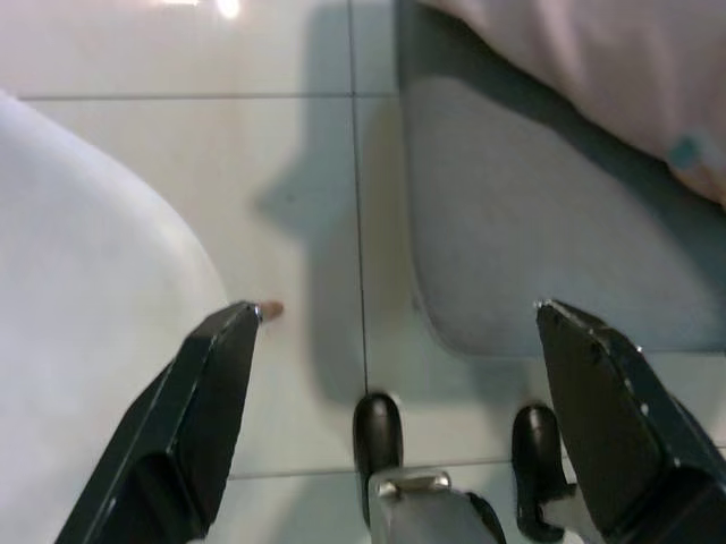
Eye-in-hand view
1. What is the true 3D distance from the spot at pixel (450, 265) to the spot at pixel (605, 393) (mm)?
254 mm
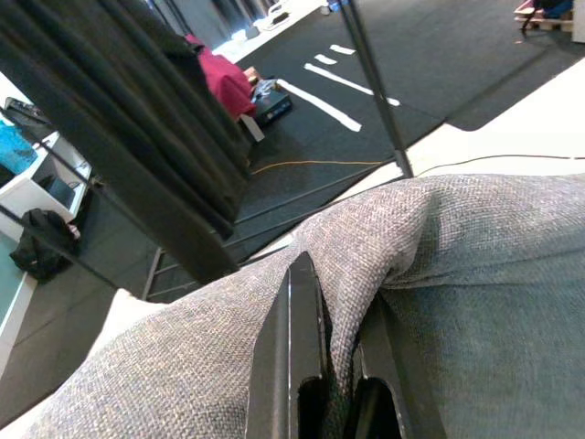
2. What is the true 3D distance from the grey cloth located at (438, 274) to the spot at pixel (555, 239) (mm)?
32 mm
